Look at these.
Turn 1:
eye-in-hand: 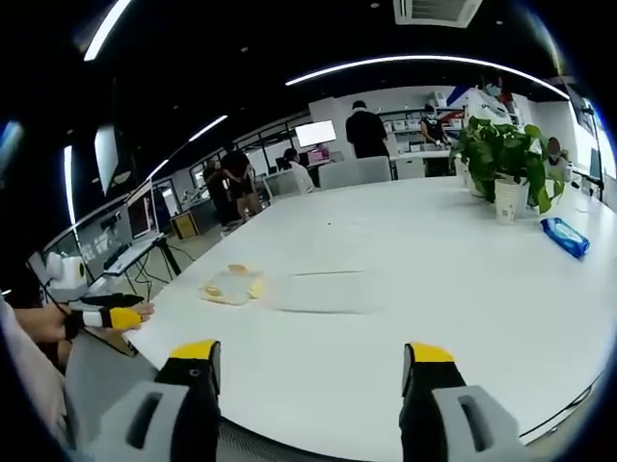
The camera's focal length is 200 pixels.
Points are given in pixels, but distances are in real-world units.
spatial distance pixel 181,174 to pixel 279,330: 21.6 ft
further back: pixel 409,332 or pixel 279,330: pixel 279,330
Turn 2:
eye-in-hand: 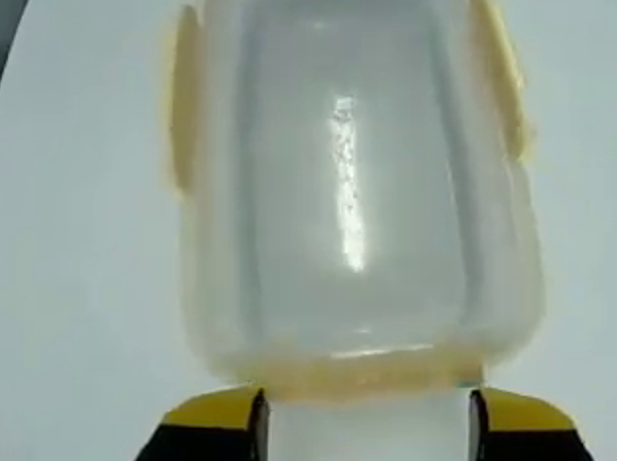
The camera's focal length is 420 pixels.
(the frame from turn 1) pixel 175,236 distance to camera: 16.5 ft
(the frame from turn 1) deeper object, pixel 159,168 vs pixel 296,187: pixel 159,168
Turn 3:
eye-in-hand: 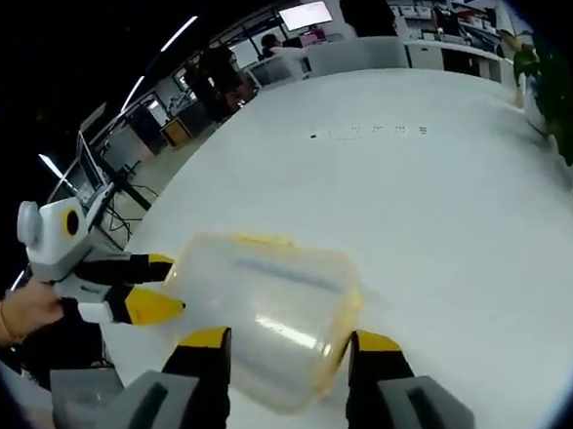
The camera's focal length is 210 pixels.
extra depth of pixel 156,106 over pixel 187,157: 4.1 ft
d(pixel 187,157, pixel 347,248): 12.3 ft
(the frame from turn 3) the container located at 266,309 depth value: 0.6 ft
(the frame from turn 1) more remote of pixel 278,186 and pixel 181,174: pixel 181,174
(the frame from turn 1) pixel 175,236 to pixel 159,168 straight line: 7.3 ft
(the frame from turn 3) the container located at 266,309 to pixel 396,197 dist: 0.6 ft
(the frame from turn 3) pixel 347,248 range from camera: 0.7 ft
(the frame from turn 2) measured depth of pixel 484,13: 0.7 ft
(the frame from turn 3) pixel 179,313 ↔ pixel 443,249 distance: 0.8 ft
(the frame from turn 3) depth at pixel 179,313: 0.4 ft
